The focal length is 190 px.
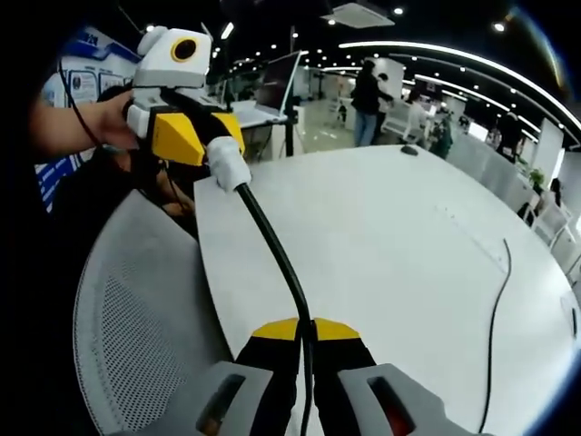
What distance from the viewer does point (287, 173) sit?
56.3 centimetres

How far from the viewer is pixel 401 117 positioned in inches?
88.87

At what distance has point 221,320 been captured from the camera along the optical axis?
0.764ft

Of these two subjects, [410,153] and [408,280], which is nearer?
[408,280]

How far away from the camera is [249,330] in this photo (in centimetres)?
22.5

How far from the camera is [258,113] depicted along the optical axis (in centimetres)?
64.7

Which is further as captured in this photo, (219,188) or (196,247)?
(219,188)

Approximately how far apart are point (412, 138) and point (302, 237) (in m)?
2.979

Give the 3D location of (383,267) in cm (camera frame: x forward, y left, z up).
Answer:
(30.8, -14.8, -7.3)

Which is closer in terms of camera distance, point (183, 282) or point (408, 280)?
point (183, 282)

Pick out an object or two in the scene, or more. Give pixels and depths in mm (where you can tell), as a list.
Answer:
- grey mesh chair (137,318)
- gland (228,163): 94 mm
- cable (273,250)

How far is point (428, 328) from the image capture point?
21.4 centimetres

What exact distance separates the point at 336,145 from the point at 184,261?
3.255 meters

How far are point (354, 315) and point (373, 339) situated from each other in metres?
0.046

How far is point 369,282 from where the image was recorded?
285mm

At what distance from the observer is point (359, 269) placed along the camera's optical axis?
306 mm

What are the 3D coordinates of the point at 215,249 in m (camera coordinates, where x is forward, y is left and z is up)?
(0.332, 0.154, -0.044)

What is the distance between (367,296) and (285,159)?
530 millimetres
